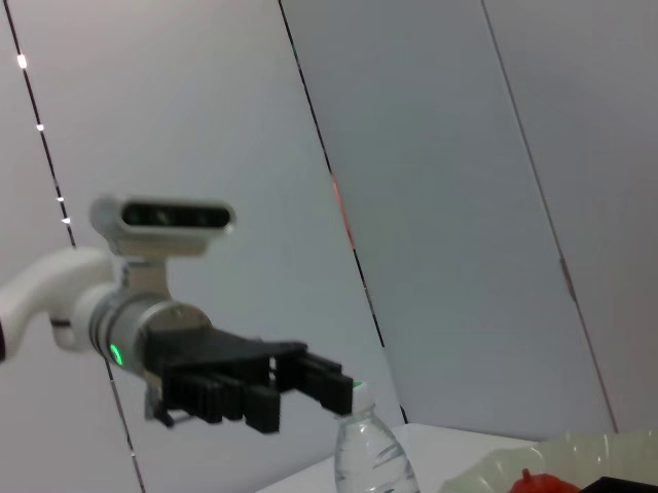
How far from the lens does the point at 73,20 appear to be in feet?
3.00

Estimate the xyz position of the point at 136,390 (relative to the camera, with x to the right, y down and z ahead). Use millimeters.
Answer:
(-279, 200, 875)

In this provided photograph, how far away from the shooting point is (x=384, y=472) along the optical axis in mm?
450

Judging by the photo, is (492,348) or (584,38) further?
(492,348)

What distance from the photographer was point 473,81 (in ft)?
2.33

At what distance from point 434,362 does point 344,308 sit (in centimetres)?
17.4

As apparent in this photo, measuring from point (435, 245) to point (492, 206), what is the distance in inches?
5.09

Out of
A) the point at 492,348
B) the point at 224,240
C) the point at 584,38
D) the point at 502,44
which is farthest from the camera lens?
the point at 224,240

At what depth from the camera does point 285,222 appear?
0.99 metres

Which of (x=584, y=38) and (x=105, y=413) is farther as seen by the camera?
(x=105, y=413)

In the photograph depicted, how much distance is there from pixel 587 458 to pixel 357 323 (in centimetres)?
48.7

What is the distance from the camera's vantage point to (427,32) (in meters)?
0.75

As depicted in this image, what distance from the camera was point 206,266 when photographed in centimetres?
93.0

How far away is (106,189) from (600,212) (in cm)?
65.2

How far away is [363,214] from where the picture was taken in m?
0.97

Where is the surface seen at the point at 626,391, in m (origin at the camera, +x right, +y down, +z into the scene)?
(0.294, 0.146, 0.636)

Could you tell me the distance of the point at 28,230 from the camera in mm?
848

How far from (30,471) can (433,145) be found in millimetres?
664

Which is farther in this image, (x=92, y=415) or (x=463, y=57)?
(x=92, y=415)

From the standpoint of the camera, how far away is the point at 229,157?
3.179 feet

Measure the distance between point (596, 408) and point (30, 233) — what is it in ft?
2.42

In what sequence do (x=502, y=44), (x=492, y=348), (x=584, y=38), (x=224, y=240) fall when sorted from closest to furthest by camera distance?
1. (x=584, y=38)
2. (x=502, y=44)
3. (x=492, y=348)
4. (x=224, y=240)

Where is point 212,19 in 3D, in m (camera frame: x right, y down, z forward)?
(-0.196, -0.363, 0.993)
